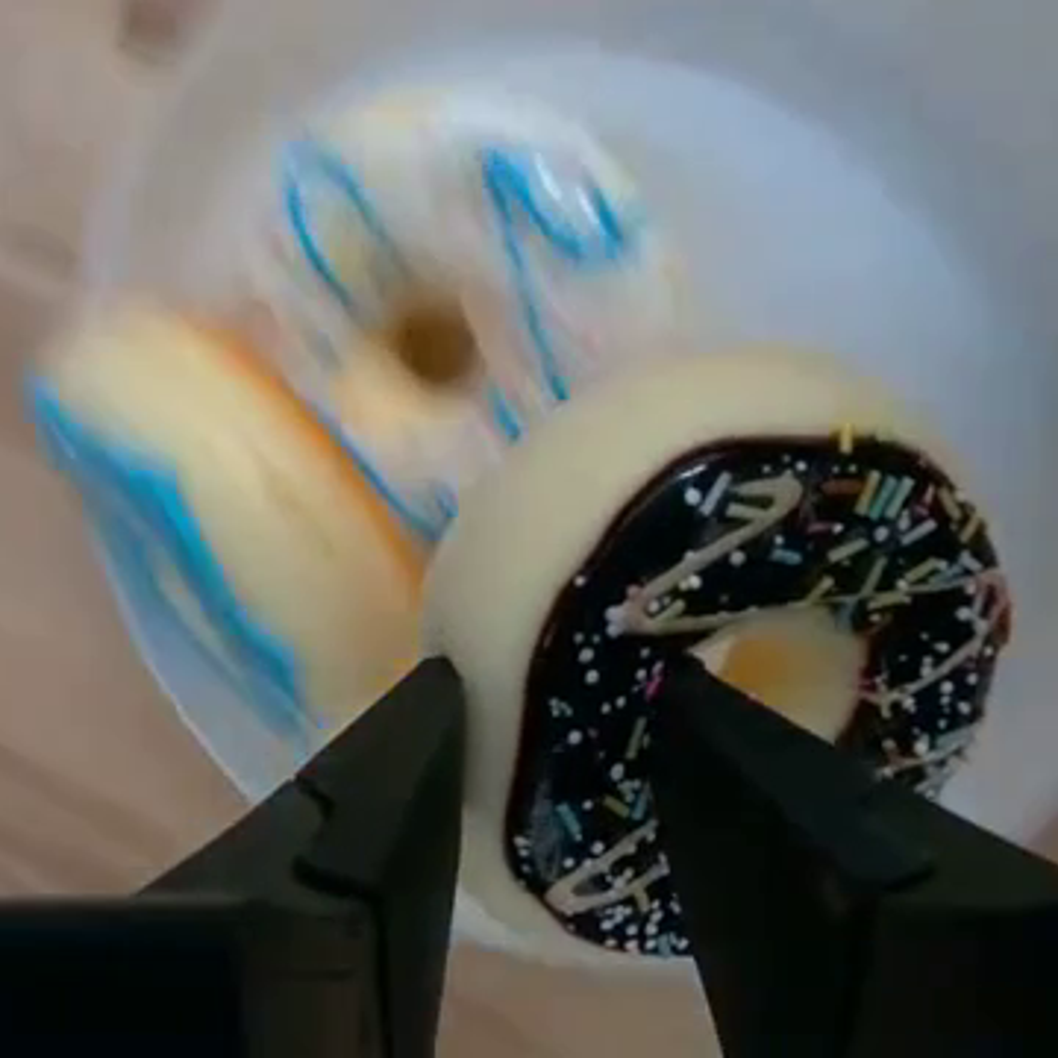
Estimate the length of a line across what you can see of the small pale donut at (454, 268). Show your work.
Actual size ~ 6.5 cm
Edge pixels: (301, 391), (595, 143)
Size in the image = sqrt((595 - 301)**2 + (391 - 143)**2) = 385 px
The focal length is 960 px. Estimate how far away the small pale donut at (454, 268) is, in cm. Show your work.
Depth = focal length * actual size / size in the image = 960 * 6.5 / 385 = 16.2 cm
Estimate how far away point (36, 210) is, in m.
0.209
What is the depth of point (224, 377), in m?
0.151
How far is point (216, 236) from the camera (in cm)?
19.3
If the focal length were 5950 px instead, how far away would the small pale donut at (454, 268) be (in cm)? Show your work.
Depth = focal length * actual size / size in the image = 5950 * 6.5 / 385 = 100.5 cm
